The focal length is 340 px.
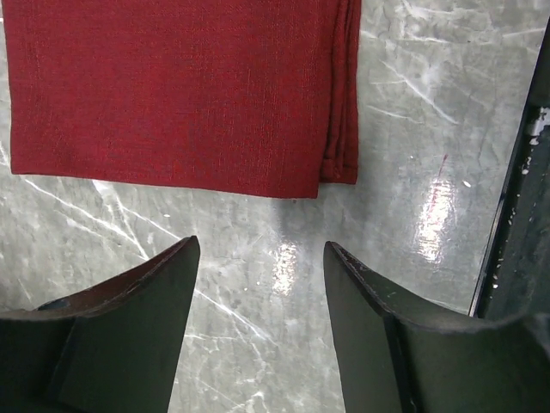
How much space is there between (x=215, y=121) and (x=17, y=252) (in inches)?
8.62

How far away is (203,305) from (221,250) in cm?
4.5

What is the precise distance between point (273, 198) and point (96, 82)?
0.491 ft

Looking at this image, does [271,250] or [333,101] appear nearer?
[333,101]

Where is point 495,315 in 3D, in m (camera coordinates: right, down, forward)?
(0.128, 0.062, 0.192)

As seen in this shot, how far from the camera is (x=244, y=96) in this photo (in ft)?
0.68

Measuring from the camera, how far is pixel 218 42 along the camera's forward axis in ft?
0.68

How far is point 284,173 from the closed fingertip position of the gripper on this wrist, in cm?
6.9

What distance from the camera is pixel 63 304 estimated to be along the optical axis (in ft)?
0.25

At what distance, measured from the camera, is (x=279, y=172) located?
206 millimetres

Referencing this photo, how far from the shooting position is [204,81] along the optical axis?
213mm

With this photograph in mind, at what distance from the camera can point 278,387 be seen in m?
0.24

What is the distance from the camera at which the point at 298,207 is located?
8.45 inches

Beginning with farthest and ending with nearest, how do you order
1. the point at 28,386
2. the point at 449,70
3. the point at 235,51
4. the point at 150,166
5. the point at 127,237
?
the point at 127,237
the point at 150,166
the point at 235,51
the point at 449,70
the point at 28,386

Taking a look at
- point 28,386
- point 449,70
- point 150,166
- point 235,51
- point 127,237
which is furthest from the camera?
point 127,237

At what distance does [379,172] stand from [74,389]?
17.7cm

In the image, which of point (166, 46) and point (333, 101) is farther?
point (166, 46)

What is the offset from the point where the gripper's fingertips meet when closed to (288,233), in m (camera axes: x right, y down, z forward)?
(0.015, -0.002, 0.070)

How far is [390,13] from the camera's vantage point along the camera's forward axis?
18.3 centimetres

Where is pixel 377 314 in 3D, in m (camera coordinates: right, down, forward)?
(0.023, 0.023, 0.073)

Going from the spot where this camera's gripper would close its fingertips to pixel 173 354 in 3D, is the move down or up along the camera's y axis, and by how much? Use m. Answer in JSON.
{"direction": "down", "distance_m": 0.033}

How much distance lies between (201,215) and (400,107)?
14.4cm

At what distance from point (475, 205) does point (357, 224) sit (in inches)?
2.58

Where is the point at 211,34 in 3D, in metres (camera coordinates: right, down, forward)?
(-0.038, -0.108, 0.207)

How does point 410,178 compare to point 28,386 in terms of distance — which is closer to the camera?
point 28,386

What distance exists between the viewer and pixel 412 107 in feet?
0.62

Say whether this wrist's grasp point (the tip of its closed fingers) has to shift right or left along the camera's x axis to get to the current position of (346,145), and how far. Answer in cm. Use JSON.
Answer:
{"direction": "right", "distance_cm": 4.9}
